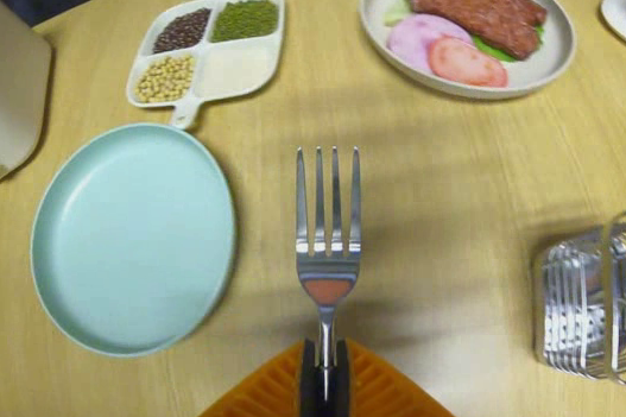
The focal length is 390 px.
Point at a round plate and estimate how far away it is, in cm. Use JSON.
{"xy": [131, 254], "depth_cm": 29.0}
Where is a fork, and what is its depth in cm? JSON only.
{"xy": [326, 288], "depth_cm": 14.0}
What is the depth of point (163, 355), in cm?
25.9
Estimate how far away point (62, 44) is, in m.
0.45
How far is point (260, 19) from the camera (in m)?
0.36
